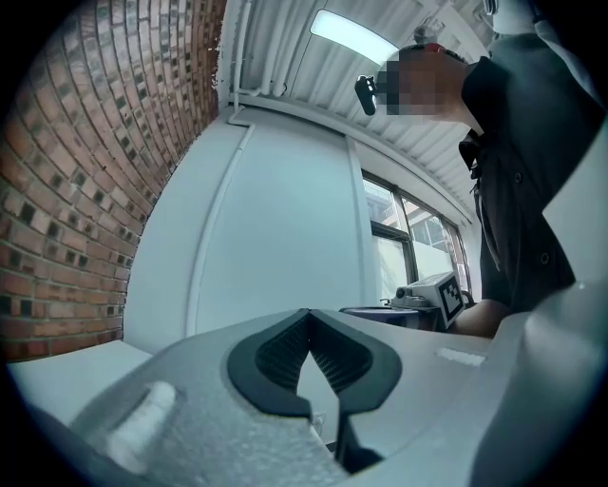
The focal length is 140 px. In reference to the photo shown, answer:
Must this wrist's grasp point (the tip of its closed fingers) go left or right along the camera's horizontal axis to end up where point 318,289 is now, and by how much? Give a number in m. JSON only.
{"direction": "right", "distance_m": 0.061}

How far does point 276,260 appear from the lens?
707 millimetres

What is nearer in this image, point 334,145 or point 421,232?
point 334,145

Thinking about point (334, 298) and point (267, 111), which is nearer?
point (334, 298)

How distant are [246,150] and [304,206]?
589mm

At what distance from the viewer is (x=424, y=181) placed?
1727mm

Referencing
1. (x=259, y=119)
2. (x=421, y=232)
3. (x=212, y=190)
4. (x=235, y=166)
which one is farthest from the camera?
(x=421, y=232)

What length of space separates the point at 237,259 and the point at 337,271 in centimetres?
53.5

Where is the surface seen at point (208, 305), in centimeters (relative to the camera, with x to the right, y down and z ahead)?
(-43.3, 29.6, 53.6)

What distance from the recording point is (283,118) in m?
1.150

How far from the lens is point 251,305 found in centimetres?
59.9

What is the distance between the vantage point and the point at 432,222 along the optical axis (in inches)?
83.23

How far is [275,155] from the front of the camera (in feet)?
3.084

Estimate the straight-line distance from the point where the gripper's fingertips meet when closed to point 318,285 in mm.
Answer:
653

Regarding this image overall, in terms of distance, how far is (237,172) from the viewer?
796 mm

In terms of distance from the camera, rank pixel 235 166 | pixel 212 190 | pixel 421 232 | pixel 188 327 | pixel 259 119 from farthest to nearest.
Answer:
pixel 421 232 > pixel 259 119 > pixel 235 166 > pixel 212 190 > pixel 188 327

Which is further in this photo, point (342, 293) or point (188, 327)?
point (342, 293)

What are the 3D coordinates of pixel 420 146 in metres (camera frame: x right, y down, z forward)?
(1.558, -1.258, 1.436)

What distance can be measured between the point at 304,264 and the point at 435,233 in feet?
8.719

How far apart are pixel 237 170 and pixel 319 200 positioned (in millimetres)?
557

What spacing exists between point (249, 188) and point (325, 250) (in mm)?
572

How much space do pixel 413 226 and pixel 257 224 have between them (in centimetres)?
208.7

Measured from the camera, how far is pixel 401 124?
4.049 ft

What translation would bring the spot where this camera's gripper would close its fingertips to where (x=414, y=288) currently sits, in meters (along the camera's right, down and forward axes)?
(0.176, 0.030, 0.091)

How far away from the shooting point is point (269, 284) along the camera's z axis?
0.656 m

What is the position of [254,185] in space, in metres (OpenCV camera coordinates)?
(-0.308, -0.327, 0.805)

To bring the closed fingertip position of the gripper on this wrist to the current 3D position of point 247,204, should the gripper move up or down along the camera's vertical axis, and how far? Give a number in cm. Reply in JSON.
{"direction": "up", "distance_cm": 25.0}
